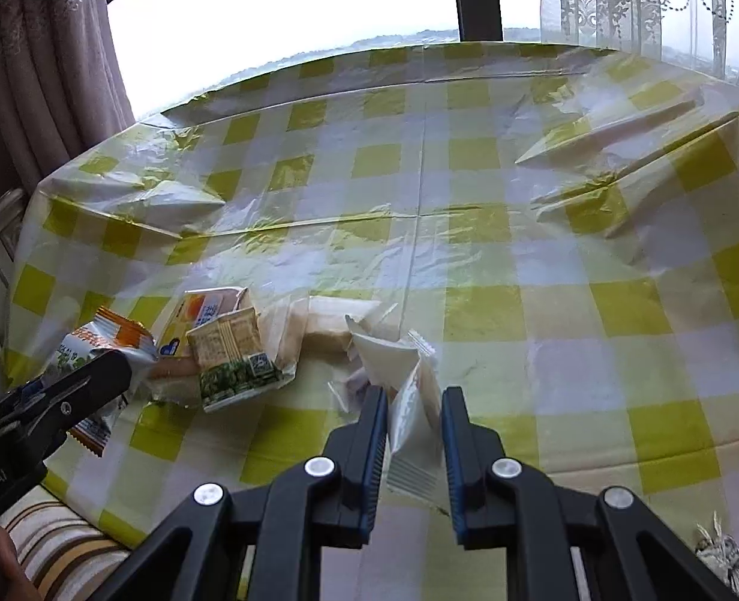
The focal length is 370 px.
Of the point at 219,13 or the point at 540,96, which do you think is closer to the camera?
the point at 540,96

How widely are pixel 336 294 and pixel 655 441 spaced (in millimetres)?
252

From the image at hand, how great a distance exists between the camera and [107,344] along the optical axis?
0.138 metres

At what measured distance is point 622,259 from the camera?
9.75 inches

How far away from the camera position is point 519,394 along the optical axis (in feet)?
0.650

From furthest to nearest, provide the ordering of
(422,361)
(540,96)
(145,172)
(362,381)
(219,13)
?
(219,13), (145,172), (540,96), (362,381), (422,361)

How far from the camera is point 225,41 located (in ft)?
1.969

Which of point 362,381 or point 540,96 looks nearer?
point 362,381

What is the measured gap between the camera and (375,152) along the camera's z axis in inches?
16.45

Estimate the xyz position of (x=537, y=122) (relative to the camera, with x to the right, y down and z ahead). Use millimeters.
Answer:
(191, -212, 367)

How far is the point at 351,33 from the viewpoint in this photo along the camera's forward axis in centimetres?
60.0

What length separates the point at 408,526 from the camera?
157mm

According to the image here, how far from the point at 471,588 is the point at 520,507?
11.3 cm

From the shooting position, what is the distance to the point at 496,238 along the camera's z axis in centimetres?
30.5

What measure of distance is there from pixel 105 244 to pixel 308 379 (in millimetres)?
376

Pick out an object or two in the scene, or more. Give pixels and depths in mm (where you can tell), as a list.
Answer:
- yellow-green packet (230,355): 210 mm
- white-and-clear packet (410,409)
- orange-labelled cake (204,313): 258 mm
- tablecloth (650,265): 229 mm

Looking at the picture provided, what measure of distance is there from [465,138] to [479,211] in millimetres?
120

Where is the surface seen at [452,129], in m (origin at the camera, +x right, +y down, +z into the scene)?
(0.095, -0.206, 0.403)
